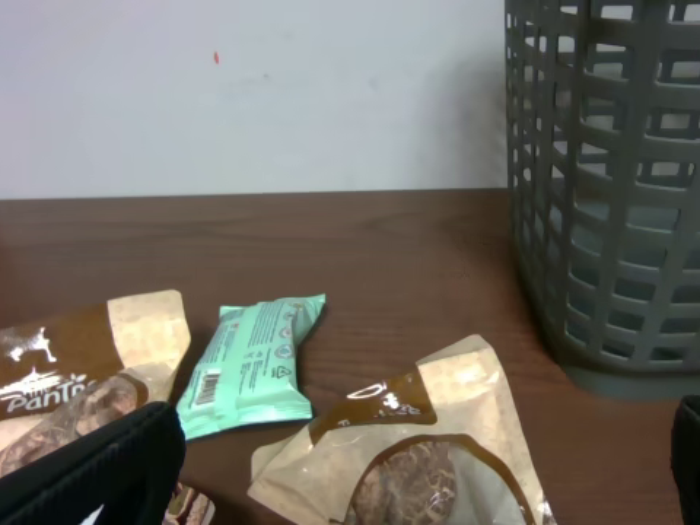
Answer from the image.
Does the gripper move toward the teal packet when it travels right? (Y/N)
Answer: N
The brown snack pouch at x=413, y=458: which way does the teal packet have to move to get there, right or left?
Answer: right
Would 90 mm of travel straight ahead put the fingertips further forward than the teal packet? (Y/N)
Answer: N
